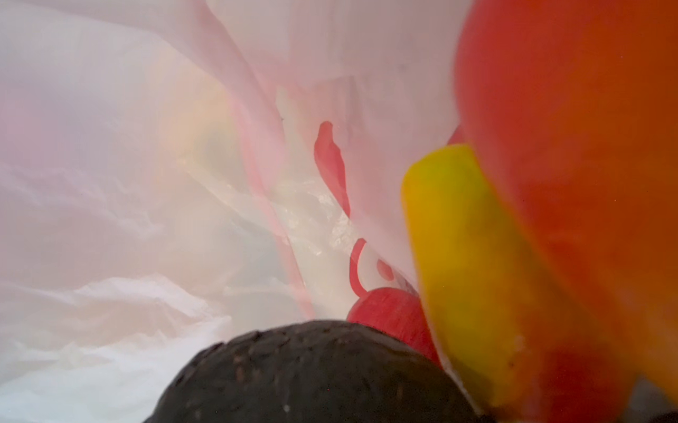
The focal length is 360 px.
Question: Find out if the point at (x=242, y=413) is farther than 1.2 inches from the camera
Answer: Yep.

Question: What's the depth of the point at (x=462, y=417) in this frame?
Answer: 2.9 inches.

Question: Can you measure the point at (x=243, y=401) to the point at (x=214, y=408)?
Answer: 0.2 inches.

Question: Please tell me the depth of the point at (x=166, y=415) as seen from the camera.
Answer: 2.7 inches.

Question: Give me the range from the camera to the point at (x=243, y=401).
Answer: 2.7 inches.

